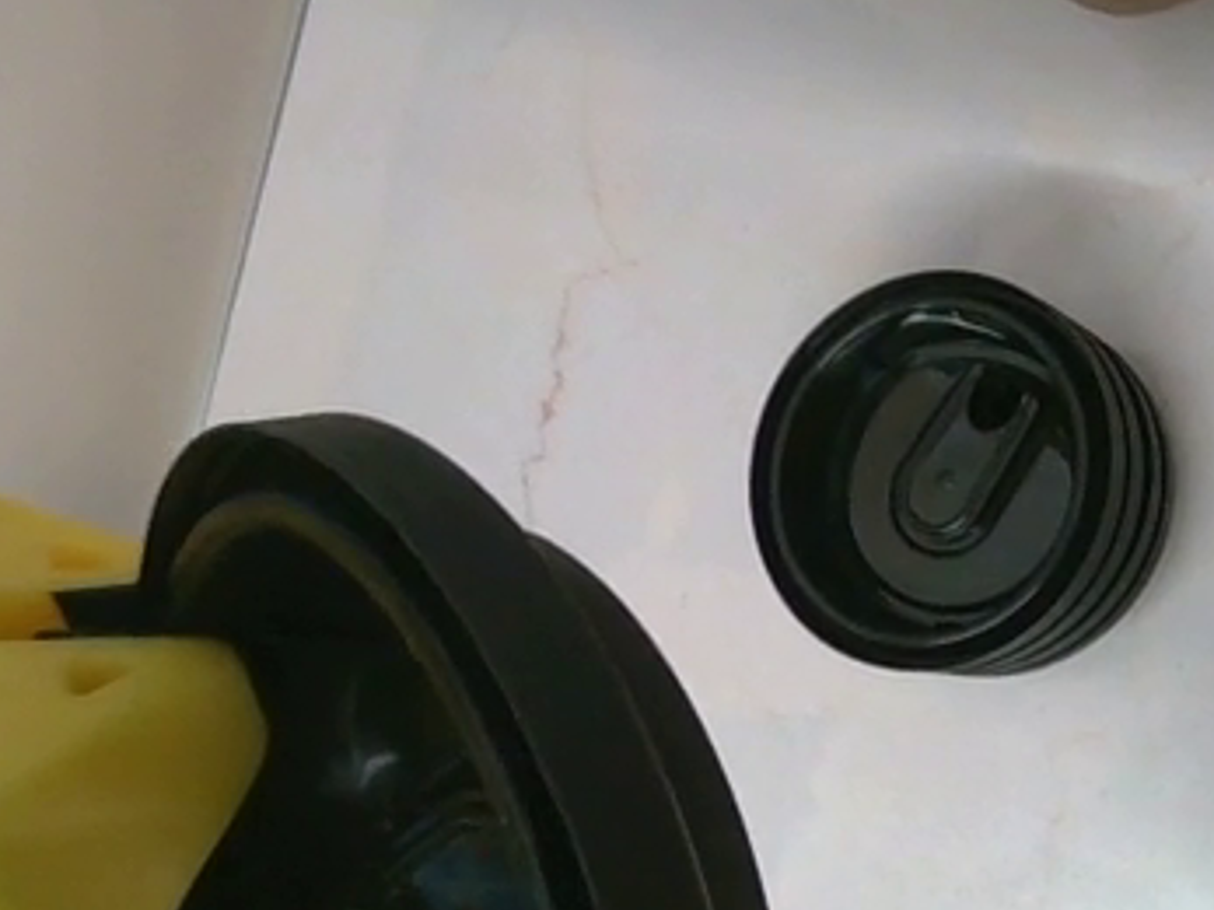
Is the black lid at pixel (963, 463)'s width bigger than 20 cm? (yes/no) No.
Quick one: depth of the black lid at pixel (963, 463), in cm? About 31.7 cm from the camera.
